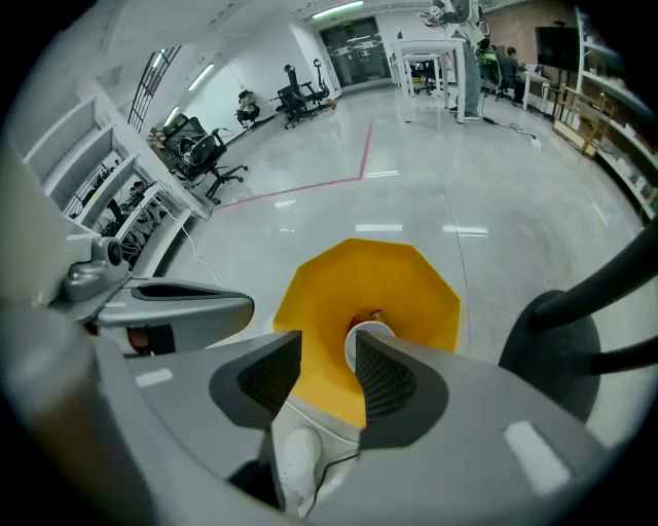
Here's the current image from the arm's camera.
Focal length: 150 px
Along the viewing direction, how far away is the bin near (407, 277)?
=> Roughly 23.1 centimeters.
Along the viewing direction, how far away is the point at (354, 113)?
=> Roughly 178.0 centimeters.
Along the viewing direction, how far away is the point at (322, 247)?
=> Roughly 61.9 centimeters.
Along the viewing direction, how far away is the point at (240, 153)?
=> Roughly 228.3 centimeters.
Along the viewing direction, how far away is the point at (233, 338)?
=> Roughly 52.2 centimeters.
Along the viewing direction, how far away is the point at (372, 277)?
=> Roughly 28.2 centimeters.
